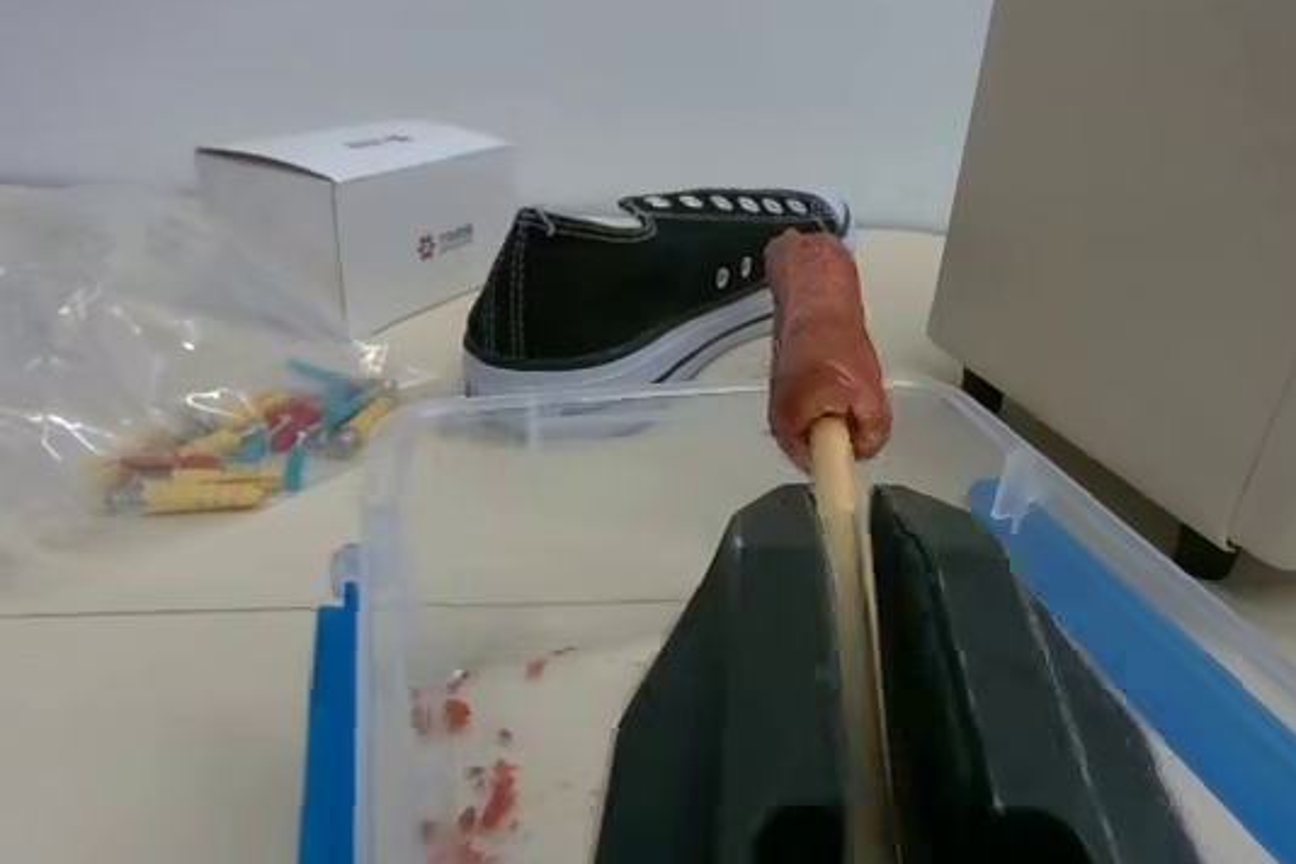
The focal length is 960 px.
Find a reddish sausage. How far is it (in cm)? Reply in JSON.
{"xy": [828, 372], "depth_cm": 11.7}
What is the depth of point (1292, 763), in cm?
17.1
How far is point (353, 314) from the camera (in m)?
0.398
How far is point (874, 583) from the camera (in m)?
0.085
